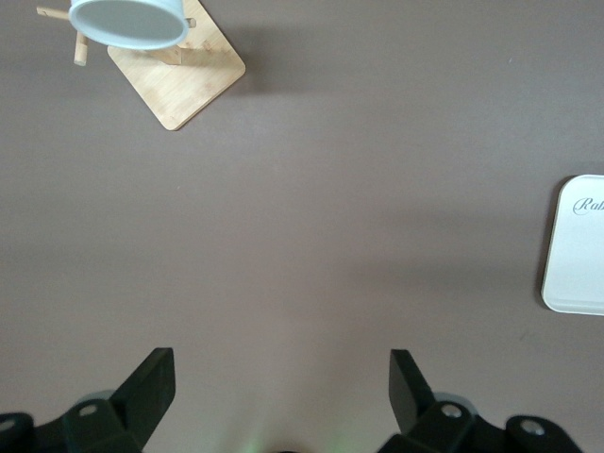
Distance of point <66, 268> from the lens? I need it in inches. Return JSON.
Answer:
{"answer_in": 25.2}
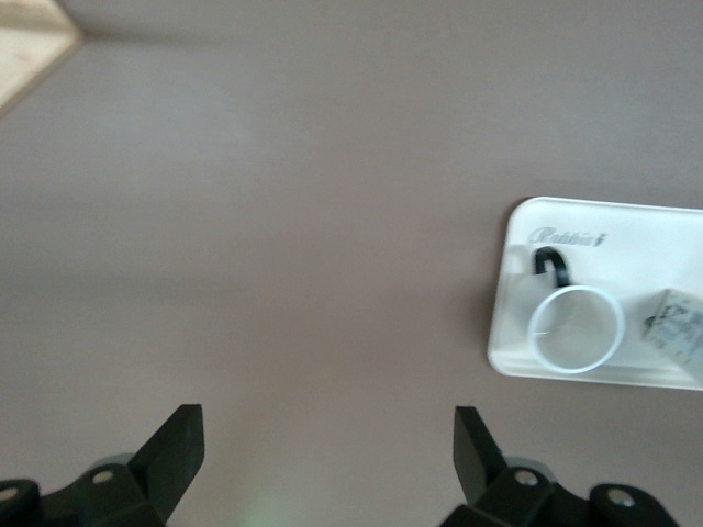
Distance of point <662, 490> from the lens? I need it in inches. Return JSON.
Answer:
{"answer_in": 22.4}
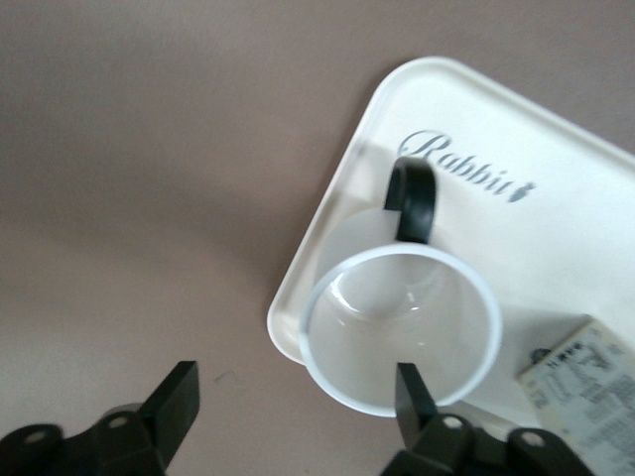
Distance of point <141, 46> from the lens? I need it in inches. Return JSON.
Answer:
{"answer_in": 8.8}
